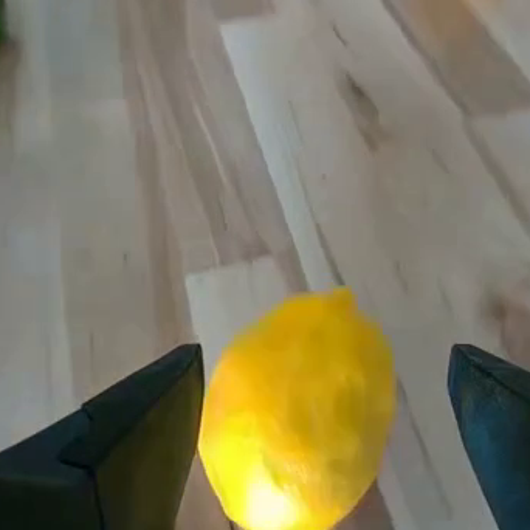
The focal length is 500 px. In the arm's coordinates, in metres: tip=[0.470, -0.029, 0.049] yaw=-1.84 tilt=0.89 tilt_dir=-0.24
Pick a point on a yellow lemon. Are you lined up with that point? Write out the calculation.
Yellow lemon: at (299, 400)
Where the gripper would land, going straight down: (332, 387)
Gap right in the image ≈ -0.007 m
Gap up in the image ≈ -0.003 m
Image right, in the arm's axes = (cos(yaw), sin(yaw)) = (cos(-1.84), sin(-1.84)) = (-0.266, -0.964)
Image up, in the arm's axes = (-sin(yaw), cos(yaw)) = (0.964, -0.266)
Move = gap right * image right + gap up * image up = -0.007 * (-0.266, -0.964) + (-0.003) * (0.964, -0.266) = (-0.001, 0.008) m
Goal = tip + move = (0.470, -0.029) + (-0.001, 0.008) = (0.469, -0.021) m
Distance to move = sqrt((-0.001)^2 + 0.008^2) = 0.008 m
Lined up (within 0.02 m)? 0.008 < 0.02, so yes
